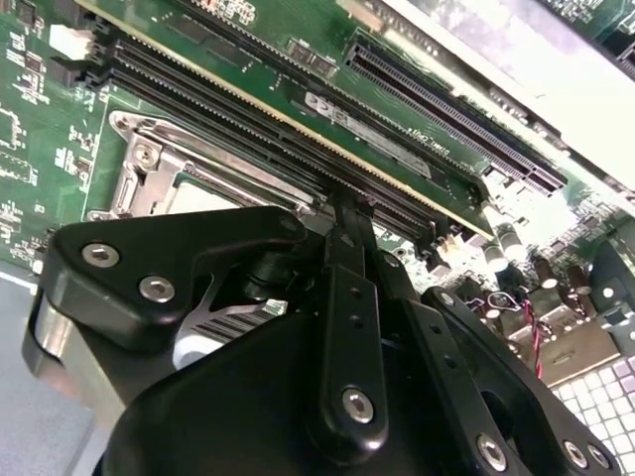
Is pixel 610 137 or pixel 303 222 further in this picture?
pixel 303 222

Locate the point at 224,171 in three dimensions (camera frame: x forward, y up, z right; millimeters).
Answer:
(155, 26, -36)

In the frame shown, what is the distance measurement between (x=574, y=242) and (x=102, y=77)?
0.624ft

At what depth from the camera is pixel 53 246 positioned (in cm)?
6.9

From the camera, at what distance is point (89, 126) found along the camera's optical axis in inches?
5.86

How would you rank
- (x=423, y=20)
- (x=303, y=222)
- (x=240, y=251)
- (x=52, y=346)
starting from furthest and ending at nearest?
(x=303, y=222)
(x=240, y=251)
(x=52, y=346)
(x=423, y=20)

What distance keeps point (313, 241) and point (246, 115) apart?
0.051 meters

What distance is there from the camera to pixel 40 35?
128 mm

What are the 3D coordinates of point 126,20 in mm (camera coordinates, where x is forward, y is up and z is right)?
(94, 52, -46)

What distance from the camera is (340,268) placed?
10.0cm

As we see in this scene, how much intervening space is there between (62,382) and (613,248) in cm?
19.7

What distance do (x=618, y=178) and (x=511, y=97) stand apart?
0.024 metres

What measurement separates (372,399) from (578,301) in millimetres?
156

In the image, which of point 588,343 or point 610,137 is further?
point 588,343

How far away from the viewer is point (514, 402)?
91 millimetres

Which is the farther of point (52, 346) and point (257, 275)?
point (257, 275)

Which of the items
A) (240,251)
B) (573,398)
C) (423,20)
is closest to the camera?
(423,20)

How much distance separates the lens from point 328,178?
0.155m

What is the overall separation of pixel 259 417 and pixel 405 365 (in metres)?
0.038

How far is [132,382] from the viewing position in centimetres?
6.6

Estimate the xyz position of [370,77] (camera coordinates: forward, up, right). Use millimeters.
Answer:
(118, 48, 16)

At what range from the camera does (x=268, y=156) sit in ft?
0.477

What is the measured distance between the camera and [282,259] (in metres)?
0.110
